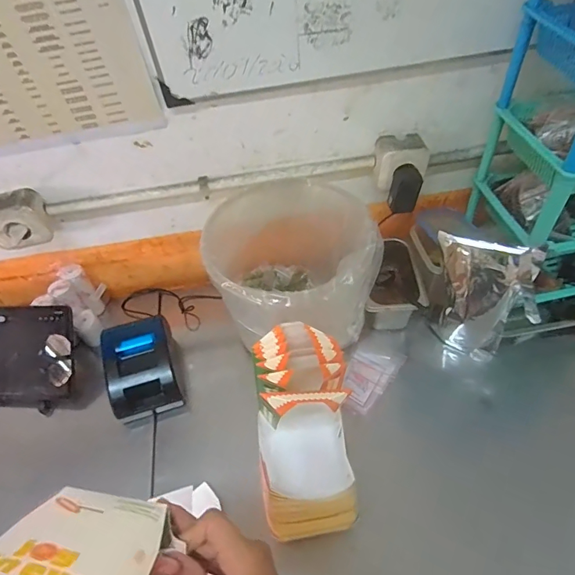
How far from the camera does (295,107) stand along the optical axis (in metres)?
0.668

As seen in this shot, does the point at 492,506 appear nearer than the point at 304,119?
No

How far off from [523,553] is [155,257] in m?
1.026

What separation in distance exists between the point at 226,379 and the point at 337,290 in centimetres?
44.4

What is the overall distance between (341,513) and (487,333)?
0.398 metres

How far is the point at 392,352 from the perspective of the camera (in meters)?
0.777

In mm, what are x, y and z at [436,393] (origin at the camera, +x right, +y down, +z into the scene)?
(425, 303, 1240)

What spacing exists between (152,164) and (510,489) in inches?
41.93

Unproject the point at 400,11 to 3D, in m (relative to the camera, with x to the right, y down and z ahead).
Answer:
(0.148, -0.362, 0.570)

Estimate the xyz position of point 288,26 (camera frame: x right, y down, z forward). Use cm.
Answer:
(0.1, -34.1, 56.7)

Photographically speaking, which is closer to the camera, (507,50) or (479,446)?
(507,50)

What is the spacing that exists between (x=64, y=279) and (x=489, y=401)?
1.042 metres

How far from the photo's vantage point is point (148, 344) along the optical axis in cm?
75.1

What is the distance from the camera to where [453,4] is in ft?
1.853

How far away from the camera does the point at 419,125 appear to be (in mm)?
717

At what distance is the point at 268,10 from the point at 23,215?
47.8cm

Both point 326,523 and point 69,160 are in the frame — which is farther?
point 69,160

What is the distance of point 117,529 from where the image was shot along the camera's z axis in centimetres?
33.5

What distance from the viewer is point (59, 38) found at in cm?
53.9

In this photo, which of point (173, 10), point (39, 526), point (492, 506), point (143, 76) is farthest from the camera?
point (492, 506)

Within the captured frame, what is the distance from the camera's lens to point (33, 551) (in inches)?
11.44

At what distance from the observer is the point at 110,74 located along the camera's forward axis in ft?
1.904

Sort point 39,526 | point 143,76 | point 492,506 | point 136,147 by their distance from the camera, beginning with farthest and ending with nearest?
1. point 492,506
2. point 136,147
3. point 143,76
4. point 39,526
